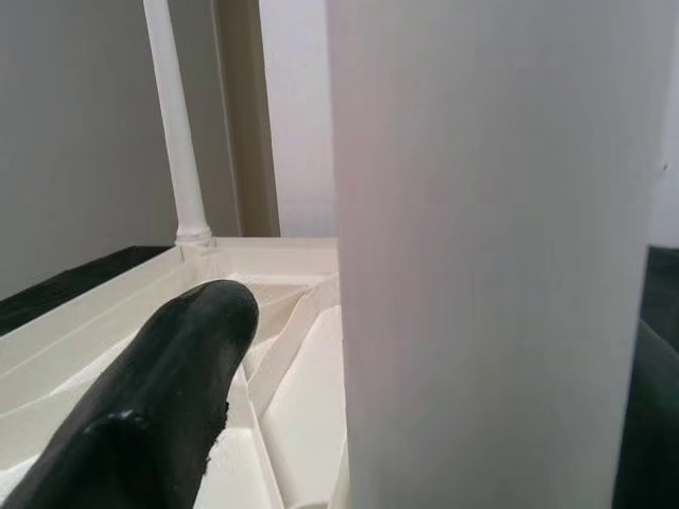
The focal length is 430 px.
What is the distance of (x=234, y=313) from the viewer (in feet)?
0.285

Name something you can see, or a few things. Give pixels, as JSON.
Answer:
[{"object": "leg", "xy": [488, 255]}]

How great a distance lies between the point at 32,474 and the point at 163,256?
1.535ft

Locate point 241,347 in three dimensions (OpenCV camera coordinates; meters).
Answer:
(-0.020, 0.021, 0.089)

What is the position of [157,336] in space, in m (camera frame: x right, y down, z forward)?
(-0.029, 0.014, 0.069)

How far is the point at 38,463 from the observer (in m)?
0.059

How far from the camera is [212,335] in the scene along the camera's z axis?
0.251 feet

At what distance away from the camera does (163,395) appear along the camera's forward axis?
2.41 inches

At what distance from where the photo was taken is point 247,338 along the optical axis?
0.305 feet

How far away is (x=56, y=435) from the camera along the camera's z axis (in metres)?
0.061

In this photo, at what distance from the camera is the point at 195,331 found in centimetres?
7.3

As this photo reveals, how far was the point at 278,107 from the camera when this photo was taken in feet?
2.137
